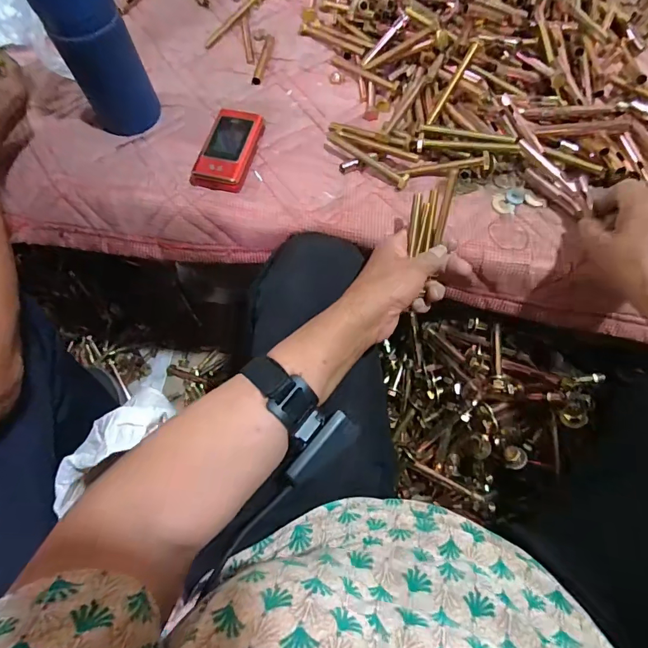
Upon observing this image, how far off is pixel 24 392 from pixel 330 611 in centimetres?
37.8

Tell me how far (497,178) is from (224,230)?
1.030 feet

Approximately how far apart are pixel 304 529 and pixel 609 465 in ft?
1.203

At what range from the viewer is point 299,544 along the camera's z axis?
334 mm

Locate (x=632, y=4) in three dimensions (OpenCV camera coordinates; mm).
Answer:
(406, -420, 547)

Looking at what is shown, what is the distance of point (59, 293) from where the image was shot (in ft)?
2.792

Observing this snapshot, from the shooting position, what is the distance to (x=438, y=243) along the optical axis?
0.412 m

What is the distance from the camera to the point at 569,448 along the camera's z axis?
0.518 meters

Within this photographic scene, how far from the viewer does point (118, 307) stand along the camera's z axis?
90.9cm

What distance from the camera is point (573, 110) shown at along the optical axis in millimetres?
469

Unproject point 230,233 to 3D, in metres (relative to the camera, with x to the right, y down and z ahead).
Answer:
(-0.108, -0.105, 0.483)

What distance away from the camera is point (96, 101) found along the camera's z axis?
482 millimetres

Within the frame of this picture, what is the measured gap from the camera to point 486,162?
0.439 meters

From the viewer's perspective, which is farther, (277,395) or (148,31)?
(148,31)

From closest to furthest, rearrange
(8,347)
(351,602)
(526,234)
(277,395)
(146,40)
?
(351,602) < (277,395) < (8,347) < (526,234) < (146,40)

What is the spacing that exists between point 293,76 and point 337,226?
24.7 cm

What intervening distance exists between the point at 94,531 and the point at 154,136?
44.6 centimetres

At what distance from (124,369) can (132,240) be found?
45.5 cm

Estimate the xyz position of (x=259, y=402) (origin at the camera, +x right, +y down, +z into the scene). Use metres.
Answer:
(-0.049, 0.060, 0.317)

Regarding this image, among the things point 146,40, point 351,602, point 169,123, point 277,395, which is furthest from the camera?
point 146,40

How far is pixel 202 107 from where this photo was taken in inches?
20.69

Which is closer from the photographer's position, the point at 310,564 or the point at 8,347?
the point at 310,564

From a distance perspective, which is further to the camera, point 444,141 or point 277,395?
point 444,141
